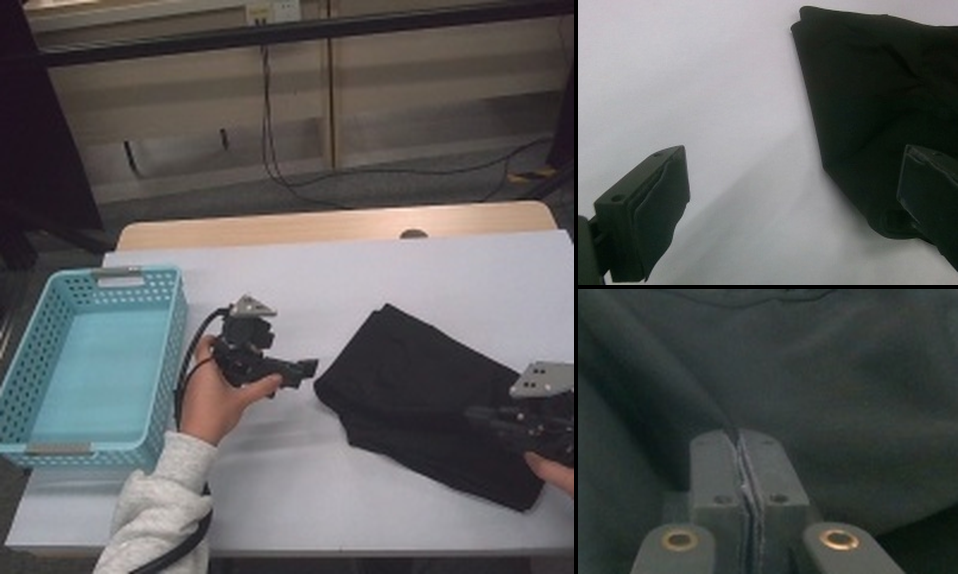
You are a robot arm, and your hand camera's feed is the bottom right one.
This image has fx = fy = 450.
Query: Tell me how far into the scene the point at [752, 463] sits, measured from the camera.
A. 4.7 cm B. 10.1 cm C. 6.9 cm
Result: B.
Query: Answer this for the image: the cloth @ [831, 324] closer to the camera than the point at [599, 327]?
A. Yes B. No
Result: B.
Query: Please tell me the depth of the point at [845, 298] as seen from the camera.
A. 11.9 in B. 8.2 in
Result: B.
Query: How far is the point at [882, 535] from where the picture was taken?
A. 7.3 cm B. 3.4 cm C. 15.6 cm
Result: C.
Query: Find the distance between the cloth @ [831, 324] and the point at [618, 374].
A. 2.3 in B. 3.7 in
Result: B.
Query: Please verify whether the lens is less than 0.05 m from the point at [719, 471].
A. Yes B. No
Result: B.
